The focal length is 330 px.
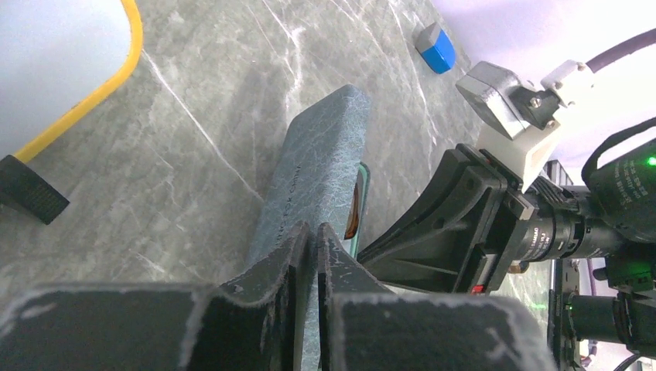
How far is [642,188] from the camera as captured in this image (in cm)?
19.0

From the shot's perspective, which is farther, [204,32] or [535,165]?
[204,32]

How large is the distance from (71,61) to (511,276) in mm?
488

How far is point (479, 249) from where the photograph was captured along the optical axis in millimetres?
216

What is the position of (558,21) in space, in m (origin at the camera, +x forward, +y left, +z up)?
(0.461, -0.322, 0.232)

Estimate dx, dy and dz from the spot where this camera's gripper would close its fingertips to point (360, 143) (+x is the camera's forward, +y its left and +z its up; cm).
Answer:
(3.0, -2.4, 4.1)

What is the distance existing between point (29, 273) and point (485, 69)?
25.9 cm

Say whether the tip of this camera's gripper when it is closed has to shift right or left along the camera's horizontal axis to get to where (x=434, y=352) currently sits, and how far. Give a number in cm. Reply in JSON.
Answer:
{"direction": "right", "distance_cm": 1.6}

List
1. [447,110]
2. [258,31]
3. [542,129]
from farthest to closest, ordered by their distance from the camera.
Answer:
[447,110] → [258,31] → [542,129]

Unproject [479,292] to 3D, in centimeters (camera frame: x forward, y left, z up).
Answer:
(22.8, -10.5, -7.2)

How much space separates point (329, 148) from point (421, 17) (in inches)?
13.55

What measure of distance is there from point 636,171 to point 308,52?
0.799 ft

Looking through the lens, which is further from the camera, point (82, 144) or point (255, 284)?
point (82, 144)

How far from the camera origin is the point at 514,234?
204 millimetres

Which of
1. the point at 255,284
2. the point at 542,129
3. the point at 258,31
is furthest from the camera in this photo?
the point at 258,31

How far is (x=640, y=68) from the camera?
0.47m

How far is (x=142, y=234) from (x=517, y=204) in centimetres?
21.6

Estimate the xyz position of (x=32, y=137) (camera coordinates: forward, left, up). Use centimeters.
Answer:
(13.8, 12.3, 2.1)

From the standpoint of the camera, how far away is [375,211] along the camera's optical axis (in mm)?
299

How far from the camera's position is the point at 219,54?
0.23m

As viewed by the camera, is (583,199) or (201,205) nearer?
(201,205)

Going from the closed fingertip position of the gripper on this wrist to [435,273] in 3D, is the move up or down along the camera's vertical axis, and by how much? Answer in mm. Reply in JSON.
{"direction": "down", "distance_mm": 44}

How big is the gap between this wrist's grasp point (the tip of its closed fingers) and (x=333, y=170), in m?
0.03

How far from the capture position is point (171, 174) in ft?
0.65

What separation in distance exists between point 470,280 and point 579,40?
0.45 m

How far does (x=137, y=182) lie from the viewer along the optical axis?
0.604 feet

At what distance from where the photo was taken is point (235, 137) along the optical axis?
0.23m
